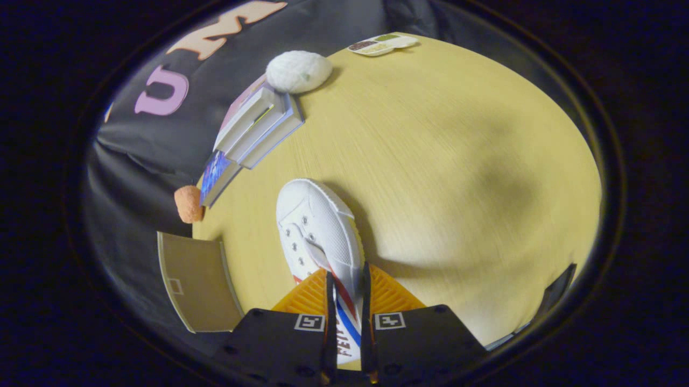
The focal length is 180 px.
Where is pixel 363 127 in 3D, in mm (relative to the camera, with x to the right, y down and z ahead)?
(19, -111, 216)

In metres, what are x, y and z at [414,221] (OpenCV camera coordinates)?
(0.063, 0.023, 0.160)

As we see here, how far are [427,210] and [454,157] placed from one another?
71 mm

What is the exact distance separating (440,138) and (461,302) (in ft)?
0.647

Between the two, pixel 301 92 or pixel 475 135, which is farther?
pixel 301 92

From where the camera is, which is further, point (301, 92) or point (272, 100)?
point (301, 92)

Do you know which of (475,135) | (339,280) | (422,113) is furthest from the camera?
(422,113)

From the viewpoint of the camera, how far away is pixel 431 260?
5.62 inches

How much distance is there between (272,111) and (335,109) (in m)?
0.110

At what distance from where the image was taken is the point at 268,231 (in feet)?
0.850

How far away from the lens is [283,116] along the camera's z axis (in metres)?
0.266

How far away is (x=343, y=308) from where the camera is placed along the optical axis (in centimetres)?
11.3

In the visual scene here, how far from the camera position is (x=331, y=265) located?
0.419 ft

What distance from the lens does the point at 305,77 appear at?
247 millimetres

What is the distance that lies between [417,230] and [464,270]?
66 millimetres

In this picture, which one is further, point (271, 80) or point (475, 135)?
point (271, 80)

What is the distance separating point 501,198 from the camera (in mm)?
121

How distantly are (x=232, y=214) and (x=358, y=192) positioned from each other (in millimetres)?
310

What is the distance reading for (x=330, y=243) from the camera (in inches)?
5.21

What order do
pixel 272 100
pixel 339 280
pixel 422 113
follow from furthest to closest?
pixel 272 100 > pixel 422 113 > pixel 339 280

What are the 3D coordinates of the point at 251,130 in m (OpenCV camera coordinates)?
(-0.180, -0.148, 0.265)

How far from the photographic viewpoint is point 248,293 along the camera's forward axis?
0.266 metres

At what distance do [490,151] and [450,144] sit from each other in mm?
46
